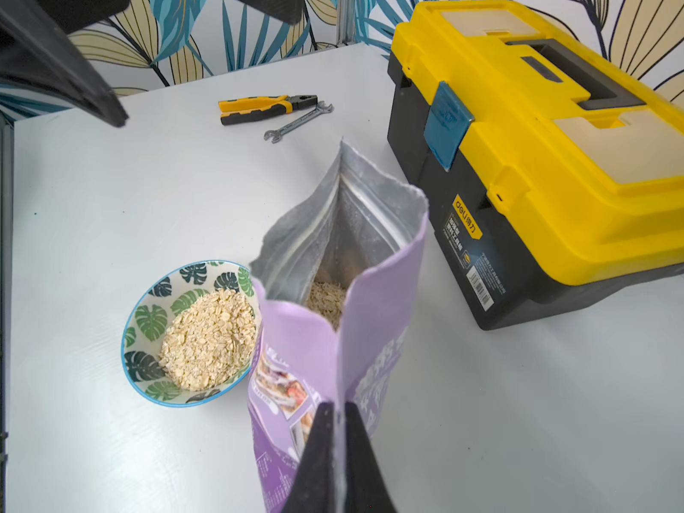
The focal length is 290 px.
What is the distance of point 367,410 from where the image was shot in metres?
0.118

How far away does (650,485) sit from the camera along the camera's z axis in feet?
0.843

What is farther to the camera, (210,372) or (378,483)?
(210,372)

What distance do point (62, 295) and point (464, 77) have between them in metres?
0.468

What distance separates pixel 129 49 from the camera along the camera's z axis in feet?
1.751

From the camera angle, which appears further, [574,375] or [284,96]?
[284,96]

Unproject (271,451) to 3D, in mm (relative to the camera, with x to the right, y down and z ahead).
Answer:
(-34, 87, 139)

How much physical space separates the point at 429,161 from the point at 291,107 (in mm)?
289

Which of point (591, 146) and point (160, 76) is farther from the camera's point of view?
point (160, 76)

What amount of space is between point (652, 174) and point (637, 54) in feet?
0.921

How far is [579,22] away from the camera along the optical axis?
0.385 m

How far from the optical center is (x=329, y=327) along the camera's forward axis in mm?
82

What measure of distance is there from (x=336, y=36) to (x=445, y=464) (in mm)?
871

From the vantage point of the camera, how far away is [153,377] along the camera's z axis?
0.234 metres

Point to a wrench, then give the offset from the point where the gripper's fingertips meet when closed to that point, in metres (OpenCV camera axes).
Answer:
(299,122), offset (-0.074, -0.268, 0.405)

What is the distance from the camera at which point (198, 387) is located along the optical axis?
0.792 feet

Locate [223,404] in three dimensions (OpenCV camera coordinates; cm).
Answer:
(-11.0, 12.7, 26.4)

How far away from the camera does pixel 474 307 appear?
318 mm
